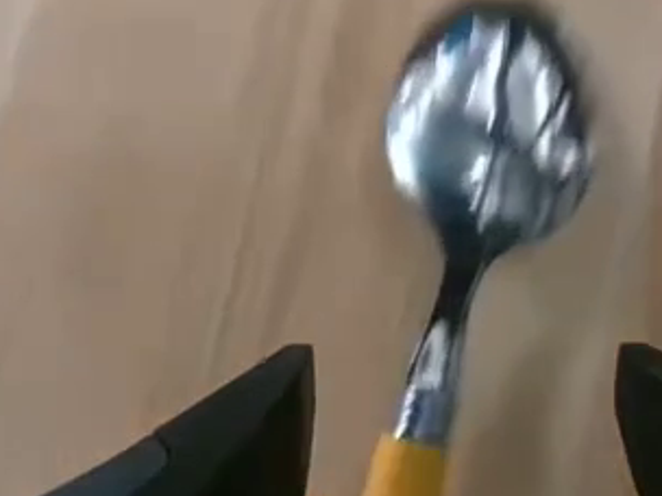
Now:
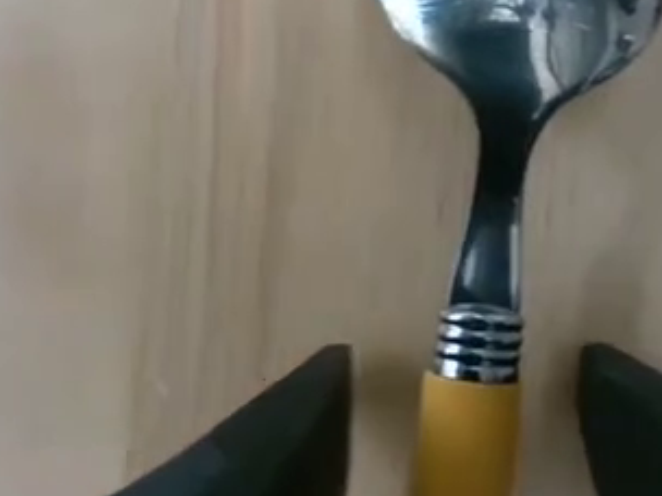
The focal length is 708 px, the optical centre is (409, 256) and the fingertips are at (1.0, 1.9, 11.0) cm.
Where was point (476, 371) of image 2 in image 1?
[418, 434]
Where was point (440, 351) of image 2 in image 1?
[394, 418]
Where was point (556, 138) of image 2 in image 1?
[499, 277]
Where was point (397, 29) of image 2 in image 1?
[394, 170]
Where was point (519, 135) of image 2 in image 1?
[475, 257]
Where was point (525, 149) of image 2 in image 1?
[478, 270]
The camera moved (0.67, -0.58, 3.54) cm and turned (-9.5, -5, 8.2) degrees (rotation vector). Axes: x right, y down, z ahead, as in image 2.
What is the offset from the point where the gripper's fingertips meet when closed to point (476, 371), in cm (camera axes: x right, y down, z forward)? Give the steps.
In image 1: (418, 434)
Lens distortion: small
Corrected for the turn = (418, 434) rotated by (9.5, 5, -8.2) degrees = (495, 307)
Disparity in y = 307 - 371 = -64 px
Pixels from centre = 307 - 256 = 51 px
Depth = (focal length * move down - pixels from centre * move ahead) / disparity = (708 * (-0.58) - 51 * 3.54) / (-64) = (-410.64 - 180.54) / (-64) = -591.18 / (-64) = 9.2 cm
Right of the camera = (x - centre x) * depth / focal length = (476 - 409) * 9.2 / 708 = 0.9 cm
Down from the camera = (y - centre y) * depth / focal length = (371 - 256) * 9.2 / 708 = 1.5 cm
From the fingertips = (right, down, depth) - fingertips = (0.9, 1.5, 9.2) - (1.0, 1.9, 11.0) = (-0.1, -0.4, -1.8) cm
Is that point where the fingertips would close? yes
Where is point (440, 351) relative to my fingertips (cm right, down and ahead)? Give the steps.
In image 1: (394, 418)
Lens distortion: small
Corrected for the turn = (394, 418) rotated by (9.5, 5, -8.2) degrees = (470, 295)
Disparity in y = 295 - 351 = -56 px
Pixels from centre = 295 - 256 = 39 px
Depth = (focal length * move down - pixels from centre * move ahead) / disparity = (708 * (-0.58) - 39 * 3.54) / (-56) = (-410.64 - 138.06) / (-56) = -548.7 / (-56) = 9.8 cm
Right of the camera = (x - centre x) * depth / focal length = (440 - 409) * 9.8 / 708 = 0.4 cm
Down from the camera = (y - centre y) * depth / focal length = (351 - 256) * 9.8 / 708 = 1.3 cm
From the fingertips = (right, down, depth) - fingertips = (0.4, 1.3, 9.8) - (1.0, 1.9, 11.0) = (-0.6, -0.6, -1.2) cm
Is that point where the fingertips would close? yes
